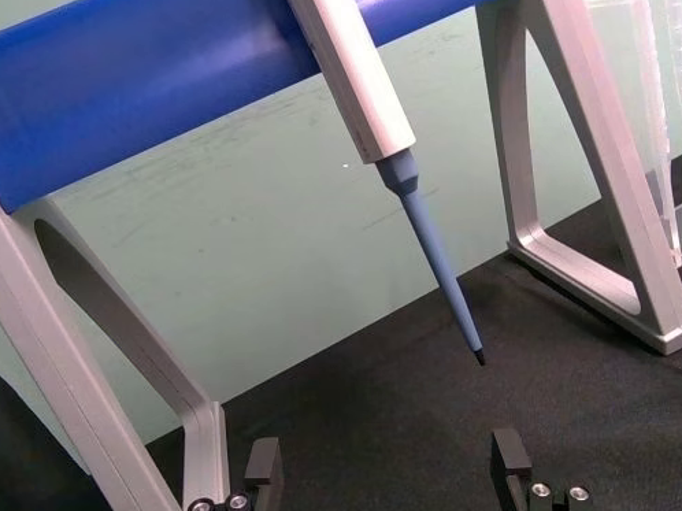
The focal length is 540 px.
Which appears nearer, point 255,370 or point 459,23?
point 459,23

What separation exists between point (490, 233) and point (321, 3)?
61.2cm

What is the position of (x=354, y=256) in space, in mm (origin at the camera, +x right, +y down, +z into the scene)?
(18, 1, 722)

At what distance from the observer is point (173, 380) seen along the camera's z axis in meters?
0.36

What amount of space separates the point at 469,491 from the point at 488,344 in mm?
110

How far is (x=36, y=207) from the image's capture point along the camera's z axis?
267 mm

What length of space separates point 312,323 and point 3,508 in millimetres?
384

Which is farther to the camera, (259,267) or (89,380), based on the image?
(259,267)

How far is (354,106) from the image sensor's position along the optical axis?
221 millimetres

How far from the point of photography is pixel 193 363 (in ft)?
2.30

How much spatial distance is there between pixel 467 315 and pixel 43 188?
0.651 feet

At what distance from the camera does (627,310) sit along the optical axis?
0.31 meters

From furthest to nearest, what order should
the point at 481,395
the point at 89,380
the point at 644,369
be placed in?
the point at 481,395 → the point at 644,369 → the point at 89,380

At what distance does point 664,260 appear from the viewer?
0.906 ft

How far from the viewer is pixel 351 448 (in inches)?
12.57

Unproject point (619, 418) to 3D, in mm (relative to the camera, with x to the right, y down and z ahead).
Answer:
(138, 81, 262)

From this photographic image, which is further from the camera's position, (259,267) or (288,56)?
(259,267)

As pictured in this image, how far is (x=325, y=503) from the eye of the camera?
292 millimetres

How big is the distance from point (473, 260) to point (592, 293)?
1.457 ft

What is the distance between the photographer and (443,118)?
70.3 cm

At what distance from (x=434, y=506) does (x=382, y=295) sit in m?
0.49

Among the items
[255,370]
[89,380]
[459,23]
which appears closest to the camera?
[89,380]

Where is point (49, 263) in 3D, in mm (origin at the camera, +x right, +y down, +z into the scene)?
(-155, 4, 292)
